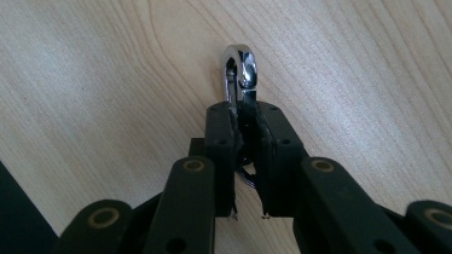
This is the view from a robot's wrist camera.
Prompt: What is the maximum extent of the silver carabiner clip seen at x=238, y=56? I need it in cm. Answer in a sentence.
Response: The overall length of the silver carabiner clip seen at x=238, y=56 works out to 2.1 cm.

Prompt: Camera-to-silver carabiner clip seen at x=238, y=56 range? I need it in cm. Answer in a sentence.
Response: Measured from the camera, the silver carabiner clip seen at x=238, y=56 is 8.1 cm away.

